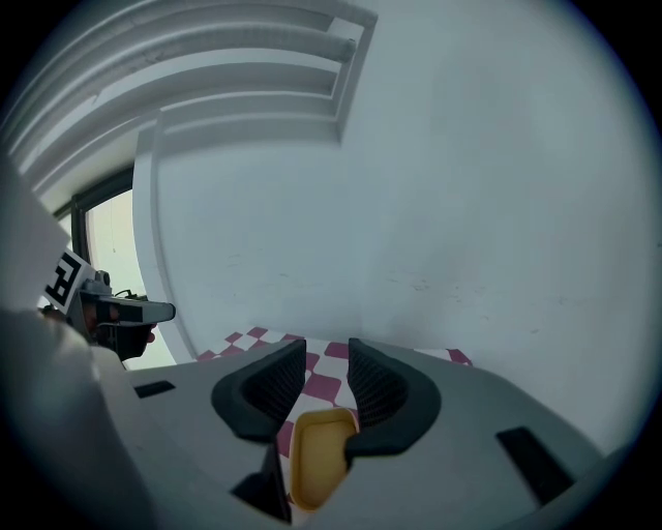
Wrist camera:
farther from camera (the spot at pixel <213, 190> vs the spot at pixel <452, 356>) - The spot at pixel <213, 190>.
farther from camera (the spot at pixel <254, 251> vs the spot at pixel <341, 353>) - The spot at pixel <254, 251>.
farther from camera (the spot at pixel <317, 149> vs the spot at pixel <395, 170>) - The spot at pixel <317, 149>.
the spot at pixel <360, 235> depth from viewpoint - 74.6 cm.
